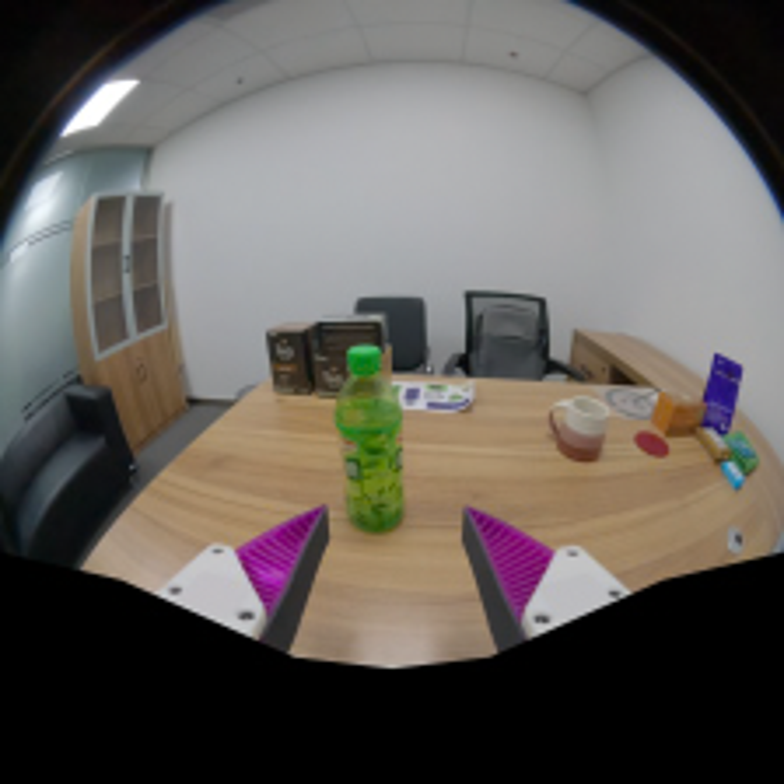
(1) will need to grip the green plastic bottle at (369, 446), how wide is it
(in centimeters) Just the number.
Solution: 5.4
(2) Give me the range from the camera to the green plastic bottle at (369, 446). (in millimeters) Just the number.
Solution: 269
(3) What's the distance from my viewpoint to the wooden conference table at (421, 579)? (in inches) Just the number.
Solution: 10.2
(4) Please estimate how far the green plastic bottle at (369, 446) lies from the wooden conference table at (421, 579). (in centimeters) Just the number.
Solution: 14.5
